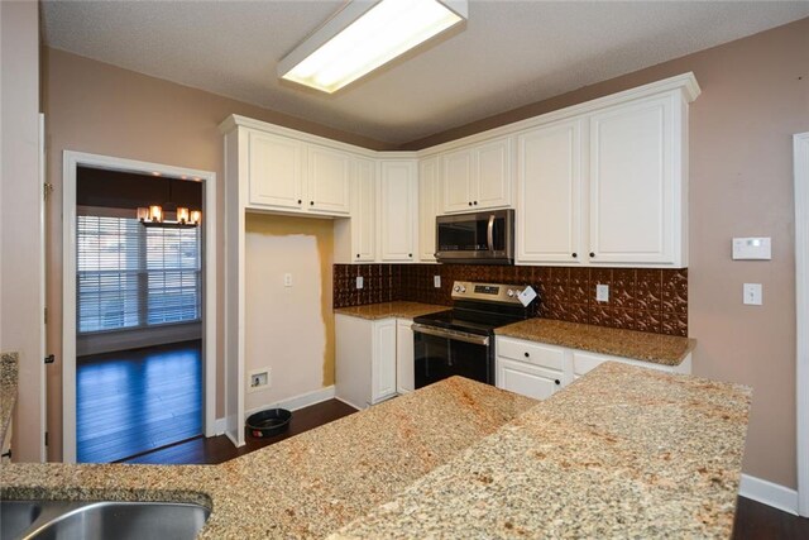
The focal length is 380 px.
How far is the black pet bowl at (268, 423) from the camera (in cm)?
302.9
